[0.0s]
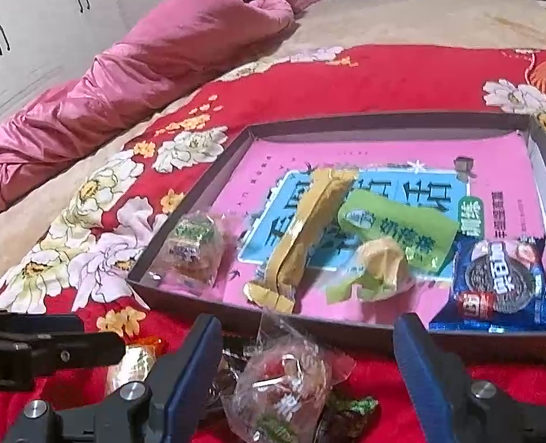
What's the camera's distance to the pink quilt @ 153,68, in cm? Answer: From the viewpoint of this photo, the pink quilt @ 153,68 is 73.5 cm away.
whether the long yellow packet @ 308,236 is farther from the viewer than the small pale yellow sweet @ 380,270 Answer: yep
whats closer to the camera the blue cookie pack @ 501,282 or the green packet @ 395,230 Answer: Of the blue cookie pack @ 501,282 and the green packet @ 395,230, the camera is closer to the blue cookie pack.
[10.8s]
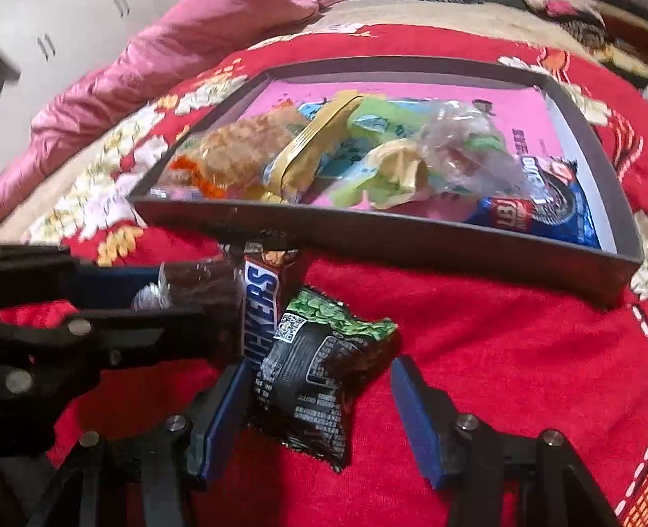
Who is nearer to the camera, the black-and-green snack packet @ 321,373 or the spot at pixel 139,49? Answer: Of the black-and-green snack packet @ 321,373 and the spot at pixel 139,49, the one in front from the camera's view is the black-and-green snack packet @ 321,373.
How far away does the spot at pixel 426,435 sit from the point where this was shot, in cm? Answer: The distance from the camera to the spot at pixel 426,435 is 7.4 cm.
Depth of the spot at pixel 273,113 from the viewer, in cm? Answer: Along the camera's viewing axis, the spot at pixel 273,113 is 18.7 cm out.
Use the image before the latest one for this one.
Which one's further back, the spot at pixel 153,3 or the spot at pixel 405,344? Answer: Measured from the camera, the farther of the spot at pixel 153,3 and the spot at pixel 405,344 is the spot at pixel 153,3.
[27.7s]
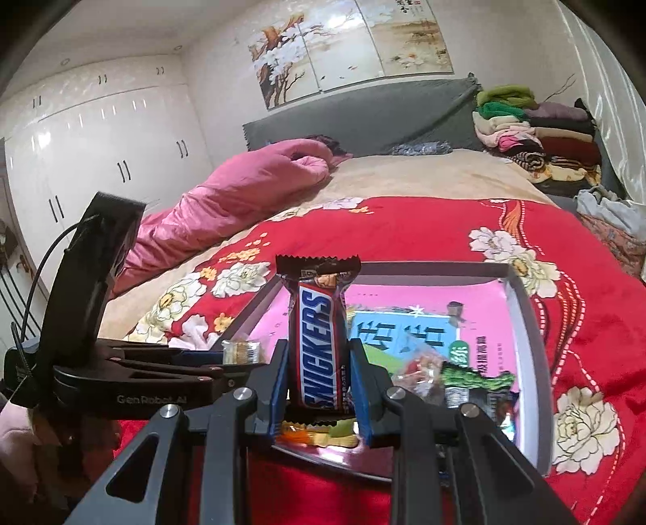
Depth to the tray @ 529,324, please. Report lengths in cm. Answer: From the viewpoint of this photo, the tray @ 529,324 is 16.1 cm away.
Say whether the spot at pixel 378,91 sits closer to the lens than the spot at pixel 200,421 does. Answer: nope
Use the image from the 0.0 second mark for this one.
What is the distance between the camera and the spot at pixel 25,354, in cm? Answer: From where the picture was taken, the spot at pixel 25,354 is about 11.2 cm away.
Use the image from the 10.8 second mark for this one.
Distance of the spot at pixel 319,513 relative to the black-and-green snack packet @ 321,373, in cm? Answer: The actual distance between the black-and-green snack packet @ 321,373 and the spot at pixel 319,513 is close to 5.6 cm.
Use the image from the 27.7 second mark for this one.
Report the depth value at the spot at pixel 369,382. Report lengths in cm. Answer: The camera sees the spot at pixel 369,382 at a depth of 8.5 cm.
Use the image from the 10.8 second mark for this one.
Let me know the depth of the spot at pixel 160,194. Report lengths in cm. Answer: Along the camera's viewing axis, the spot at pixel 160,194 is 20.3 cm out.
